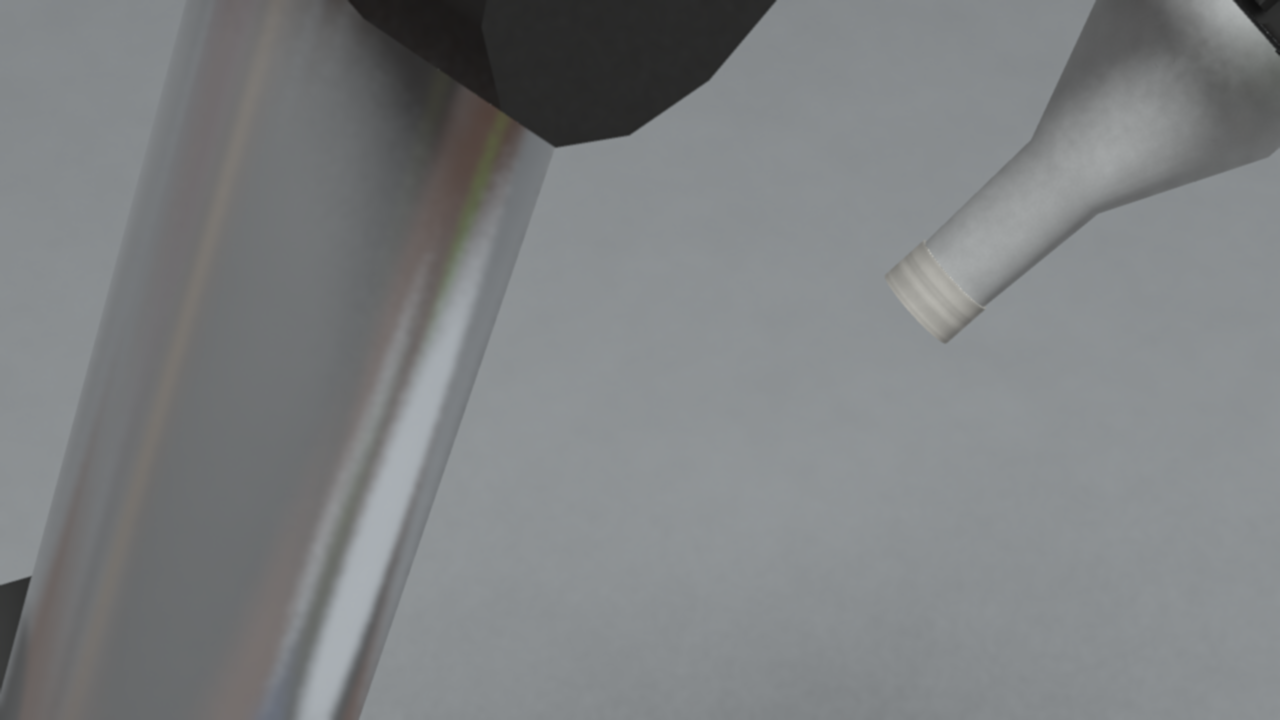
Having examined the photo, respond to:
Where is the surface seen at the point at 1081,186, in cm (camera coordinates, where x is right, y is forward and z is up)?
(13.8, 88.7, 5.4)

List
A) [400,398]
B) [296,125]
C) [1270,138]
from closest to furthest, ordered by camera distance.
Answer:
1. [296,125]
2. [400,398]
3. [1270,138]

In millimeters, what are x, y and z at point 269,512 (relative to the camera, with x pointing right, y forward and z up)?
(-72, 552, -30)

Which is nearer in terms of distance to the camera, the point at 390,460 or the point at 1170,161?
the point at 390,460

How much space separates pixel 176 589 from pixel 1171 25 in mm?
416

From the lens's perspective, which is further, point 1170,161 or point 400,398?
point 1170,161

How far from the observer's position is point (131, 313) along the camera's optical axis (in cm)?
55.0

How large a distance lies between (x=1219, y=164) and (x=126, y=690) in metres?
0.436

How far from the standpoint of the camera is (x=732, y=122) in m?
2.341

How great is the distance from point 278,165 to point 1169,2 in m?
0.415

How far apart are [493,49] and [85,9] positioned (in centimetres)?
199.1

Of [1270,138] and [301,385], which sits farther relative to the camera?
[1270,138]

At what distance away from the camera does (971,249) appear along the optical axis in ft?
2.946

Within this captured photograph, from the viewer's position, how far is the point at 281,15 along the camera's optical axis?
1.666 ft

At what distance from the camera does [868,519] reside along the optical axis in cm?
204.7

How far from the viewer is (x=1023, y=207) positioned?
892 millimetres

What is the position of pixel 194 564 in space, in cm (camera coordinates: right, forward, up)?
(-8.8, 55.8, -4.0)

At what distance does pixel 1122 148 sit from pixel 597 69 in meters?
0.403

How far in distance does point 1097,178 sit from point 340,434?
0.400 metres

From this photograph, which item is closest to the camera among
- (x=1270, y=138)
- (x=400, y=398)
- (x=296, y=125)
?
(x=296, y=125)

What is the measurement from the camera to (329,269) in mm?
526

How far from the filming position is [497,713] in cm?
191.0

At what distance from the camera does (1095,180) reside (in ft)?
2.903
